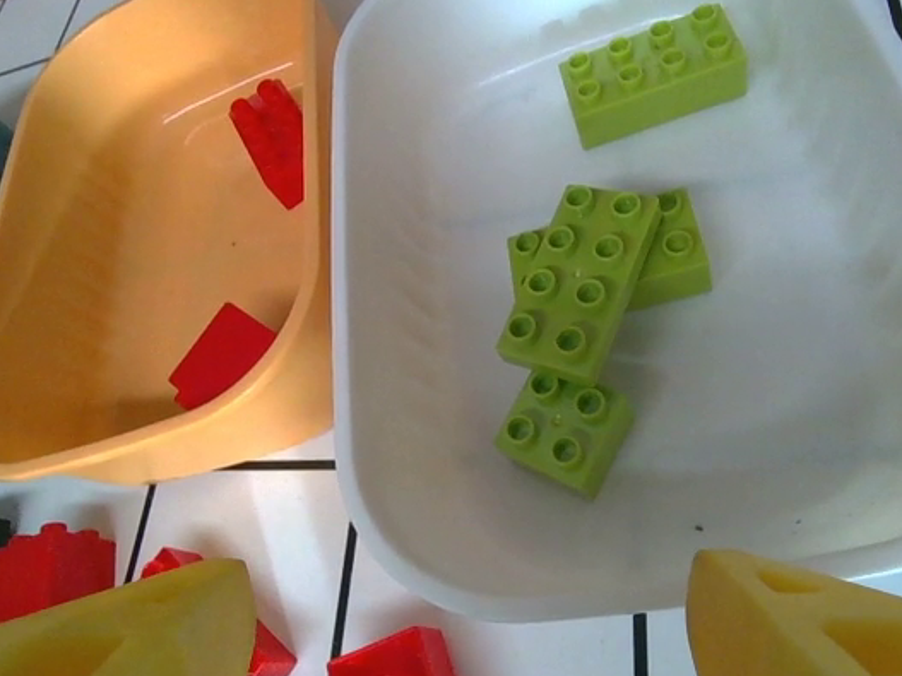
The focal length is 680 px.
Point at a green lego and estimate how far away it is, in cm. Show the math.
Location: (670, 71)
Edges: (571, 102), (739, 44)
Span in the image = sqrt((739 - 571)^2 + (102 - 44)^2) = 178 px
Actual span ≈ 6.2 cm
Depth = focal length * actual span / span in the image = 680 * 6.2 / 178 = 23.7 cm
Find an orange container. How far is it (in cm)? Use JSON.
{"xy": [137, 219], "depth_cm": 35.4}
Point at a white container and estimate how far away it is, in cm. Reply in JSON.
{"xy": [815, 399], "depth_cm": 20.2}
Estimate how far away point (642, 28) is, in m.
0.280
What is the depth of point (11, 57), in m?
0.507
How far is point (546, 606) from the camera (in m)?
0.147
